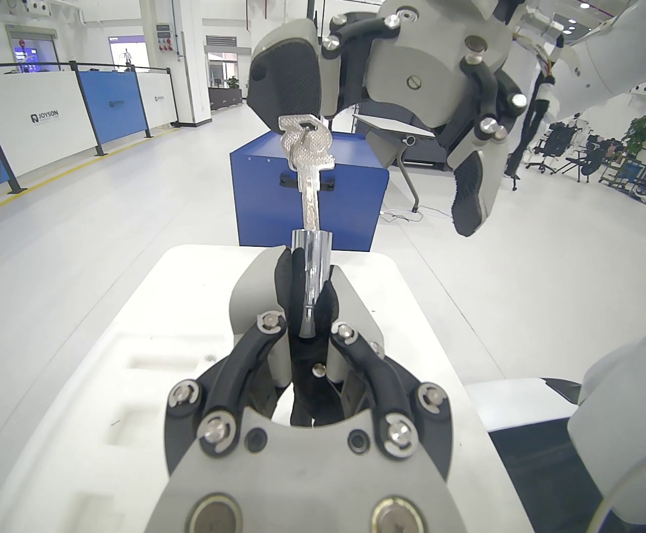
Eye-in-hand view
Camera-to-key @ x=310, y=156 range? 12.0 centimeters
When you look at this photo, can you tell me which of the two, the blue cabinet @ x=262, y=202 or point x=506, y=112, is positioned farther away from the camera that took it? The blue cabinet @ x=262, y=202
From where the camera sits, does the white foam tray @ x=152, y=353 lie nearer than the lock @ x=313, y=252? True or false? False
Distance from camera to point x=231, y=411: does it exceed 4 centimeters? True or false? True
If I'm looking through this camera, how far away is point x=121, y=110? 362.9 centimeters
Where along the depth axis is point x=98, y=314, counting from the camera? 116.5 centimeters
